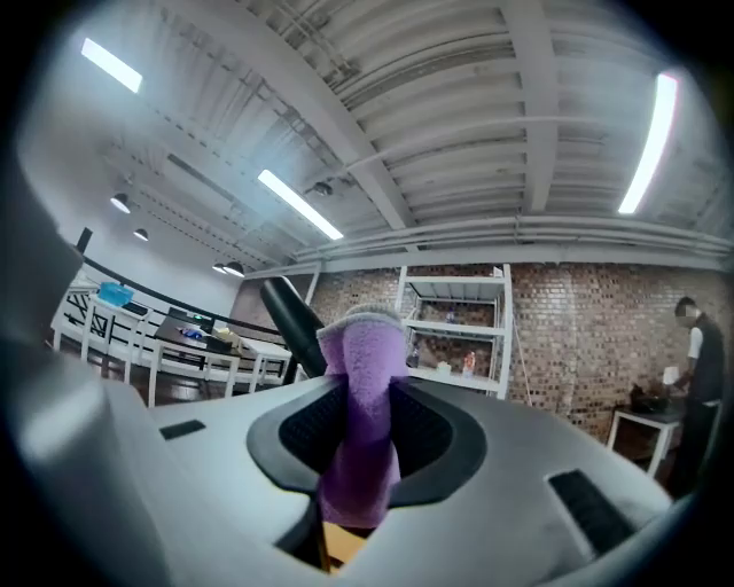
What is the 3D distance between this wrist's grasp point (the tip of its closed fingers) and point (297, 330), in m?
0.08

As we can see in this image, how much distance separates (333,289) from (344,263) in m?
0.54

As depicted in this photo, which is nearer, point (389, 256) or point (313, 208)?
point (313, 208)

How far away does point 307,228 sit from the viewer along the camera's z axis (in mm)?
3031

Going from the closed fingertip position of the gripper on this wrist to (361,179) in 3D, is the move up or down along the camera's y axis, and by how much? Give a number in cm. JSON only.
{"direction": "up", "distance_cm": 112.0}

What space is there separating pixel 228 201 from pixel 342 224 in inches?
76.32

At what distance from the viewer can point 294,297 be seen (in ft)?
0.60

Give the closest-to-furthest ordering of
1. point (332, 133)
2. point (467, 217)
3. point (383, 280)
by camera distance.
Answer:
1. point (332, 133)
2. point (467, 217)
3. point (383, 280)

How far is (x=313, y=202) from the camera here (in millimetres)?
2361

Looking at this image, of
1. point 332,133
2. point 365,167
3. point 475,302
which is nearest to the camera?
point 332,133

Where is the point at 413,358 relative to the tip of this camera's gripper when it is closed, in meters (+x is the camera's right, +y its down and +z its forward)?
(0.441, 0.603, 1.410)

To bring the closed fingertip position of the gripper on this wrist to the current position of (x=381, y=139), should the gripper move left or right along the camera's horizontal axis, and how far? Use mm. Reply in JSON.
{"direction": "right", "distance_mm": 145}

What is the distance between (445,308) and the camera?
1.89 m

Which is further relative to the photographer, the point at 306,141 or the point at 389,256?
the point at 389,256

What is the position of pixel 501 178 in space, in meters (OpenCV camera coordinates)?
(1.411, -1.158, 1.336)

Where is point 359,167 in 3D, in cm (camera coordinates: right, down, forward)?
(-7.0, -110.7, 138.3)

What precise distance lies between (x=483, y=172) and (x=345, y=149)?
1.39 metres

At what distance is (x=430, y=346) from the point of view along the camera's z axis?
5.979 feet

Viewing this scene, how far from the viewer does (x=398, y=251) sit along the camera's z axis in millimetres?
2637

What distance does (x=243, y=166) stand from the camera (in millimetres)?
1803

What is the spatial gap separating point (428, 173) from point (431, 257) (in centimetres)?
107.3

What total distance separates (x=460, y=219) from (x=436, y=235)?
0.56m

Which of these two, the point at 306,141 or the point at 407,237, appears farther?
the point at 407,237

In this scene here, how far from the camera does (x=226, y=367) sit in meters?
2.21

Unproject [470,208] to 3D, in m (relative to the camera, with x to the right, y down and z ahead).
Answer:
(1.297, -1.009, 1.844)

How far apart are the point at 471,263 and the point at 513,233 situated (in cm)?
59.9

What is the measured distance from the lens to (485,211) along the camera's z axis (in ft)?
5.92
